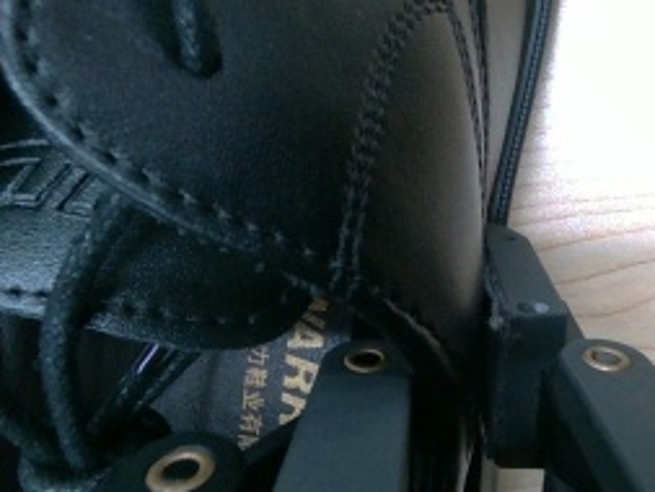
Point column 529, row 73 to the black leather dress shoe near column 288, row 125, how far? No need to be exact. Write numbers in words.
three inches
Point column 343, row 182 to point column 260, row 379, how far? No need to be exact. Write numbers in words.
four inches
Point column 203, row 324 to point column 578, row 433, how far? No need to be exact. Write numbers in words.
two inches
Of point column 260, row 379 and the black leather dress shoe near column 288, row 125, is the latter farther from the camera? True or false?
false
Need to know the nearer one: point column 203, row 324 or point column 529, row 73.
point column 203, row 324
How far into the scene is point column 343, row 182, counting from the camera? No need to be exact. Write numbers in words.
three inches
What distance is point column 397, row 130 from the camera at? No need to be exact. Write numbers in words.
three inches
